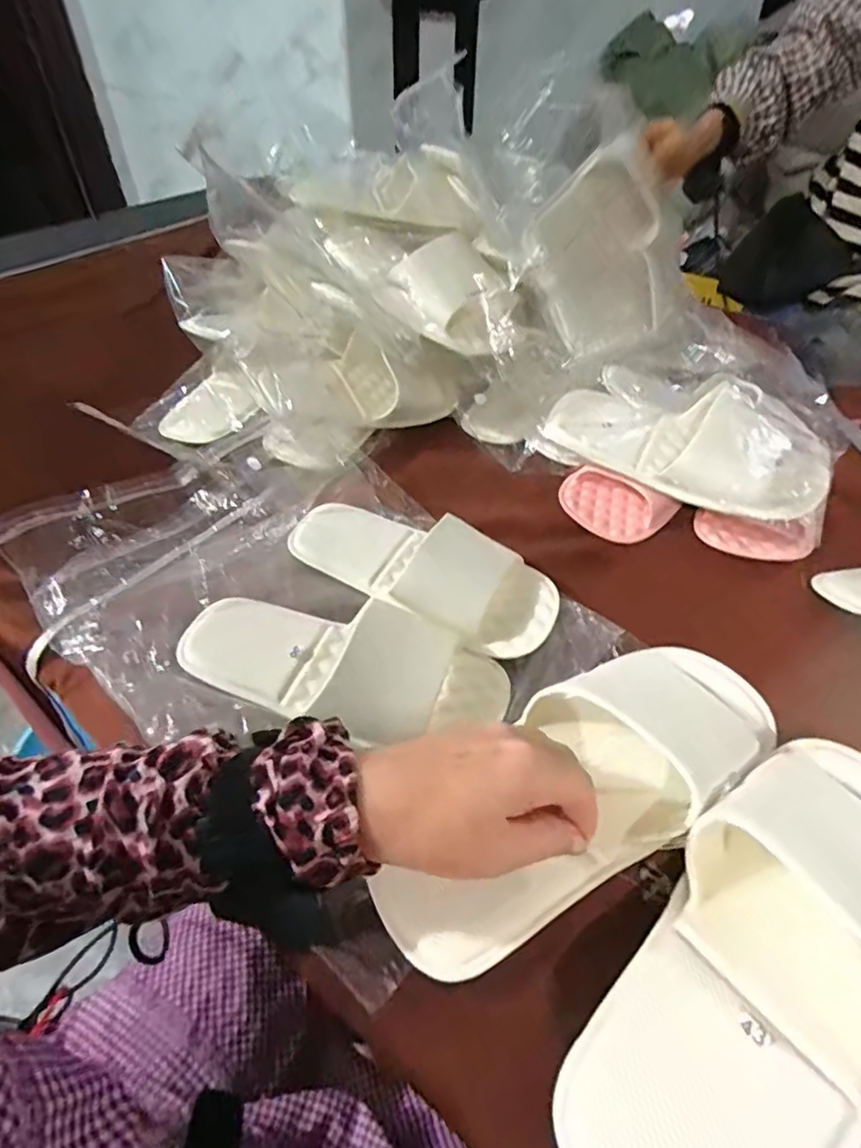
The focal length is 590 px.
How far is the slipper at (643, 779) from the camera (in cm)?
33.9
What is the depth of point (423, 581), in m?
0.431
